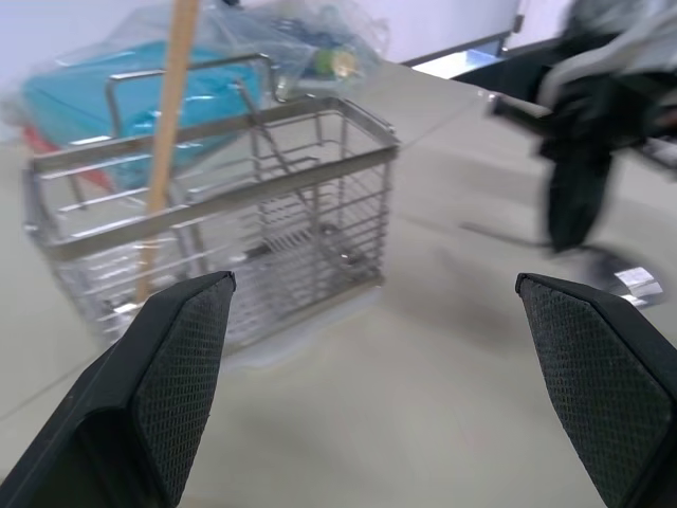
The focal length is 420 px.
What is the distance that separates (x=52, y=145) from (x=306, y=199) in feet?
1.310

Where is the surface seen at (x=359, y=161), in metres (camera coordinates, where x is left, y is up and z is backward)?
(-0.012, 0.055, -0.243)

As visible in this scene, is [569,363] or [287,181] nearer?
[569,363]

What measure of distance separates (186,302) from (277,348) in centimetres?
24.3

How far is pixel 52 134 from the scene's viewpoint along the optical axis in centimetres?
46.9

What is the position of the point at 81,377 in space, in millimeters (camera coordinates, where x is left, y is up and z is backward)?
(39, -18, -62)

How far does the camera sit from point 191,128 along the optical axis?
0.846 feet

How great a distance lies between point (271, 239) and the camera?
27.6cm

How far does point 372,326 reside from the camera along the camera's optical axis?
1.068ft

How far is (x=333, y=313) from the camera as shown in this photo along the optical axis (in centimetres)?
33.5

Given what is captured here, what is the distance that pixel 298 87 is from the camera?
24.57 inches

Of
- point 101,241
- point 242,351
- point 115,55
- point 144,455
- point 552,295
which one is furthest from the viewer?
point 115,55

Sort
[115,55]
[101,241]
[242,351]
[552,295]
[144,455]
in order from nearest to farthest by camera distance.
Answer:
[144,455] → [552,295] → [101,241] → [242,351] → [115,55]

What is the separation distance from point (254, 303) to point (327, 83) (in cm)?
43.5

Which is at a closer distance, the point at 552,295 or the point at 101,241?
the point at 552,295

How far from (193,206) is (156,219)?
1.8cm

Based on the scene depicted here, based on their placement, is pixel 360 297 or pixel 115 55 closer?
pixel 360 297

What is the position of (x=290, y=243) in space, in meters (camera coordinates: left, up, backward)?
(0.033, 0.008, -0.285)

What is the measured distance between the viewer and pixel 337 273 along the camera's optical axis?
0.330 metres

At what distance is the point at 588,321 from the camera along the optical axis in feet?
0.240

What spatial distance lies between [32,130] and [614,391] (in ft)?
2.012

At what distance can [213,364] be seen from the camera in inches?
3.40

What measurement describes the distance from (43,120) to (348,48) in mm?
419
